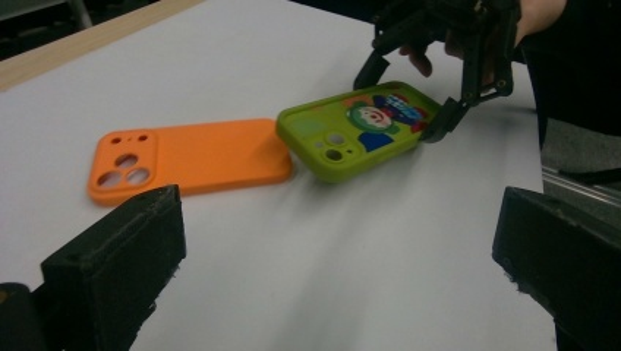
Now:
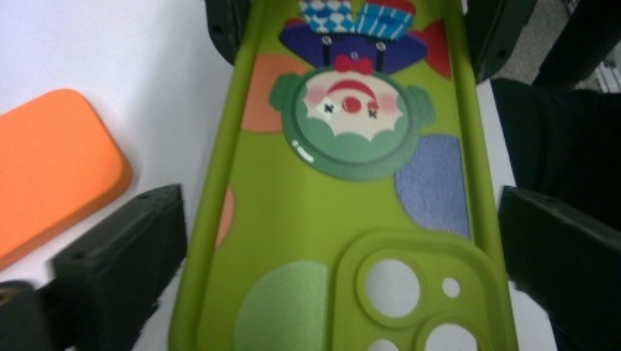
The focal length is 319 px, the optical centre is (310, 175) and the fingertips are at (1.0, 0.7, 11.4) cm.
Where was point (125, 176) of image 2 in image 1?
[287, 174]
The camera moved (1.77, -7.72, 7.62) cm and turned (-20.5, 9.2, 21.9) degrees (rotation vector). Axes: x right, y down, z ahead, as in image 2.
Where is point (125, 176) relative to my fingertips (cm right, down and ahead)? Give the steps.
Match in image 1: (287, 174)
Lens distortion: small
With the camera's turn undone = (287, 174) rotated by (20.5, -9.2, -21.9) degrees = (210, 76)
Disparity in y = 76 - 176 = -100 px
Pixels from centre = 76 - 175 = -99 px
Depth = (focal length · move down - pixels from centre · move ahead) / disparity = (319 · (-7.72) - (-99) · 7.62) / (-100) = (-2462.68 - (-754.38)) / (-100) = -1708.3 / (-100) = 17.1 cm
Right of the camera = (x - centre x) · depth / focal length = (125 - 310) · 17.1 / 319 = -9.9 cm
Down from the camera = (y - centre y) · depth / focal length = (176 - 175) · 17.1 / 319 = 0.1 cm
Offset = (right, down, depth) - fingertips = (-9.9, 0.1, 17.1) - (1.0, 0.7, 11.4) = (-10.9, -0.6, 5.7) cm
Is that point where the fingertips would close? no
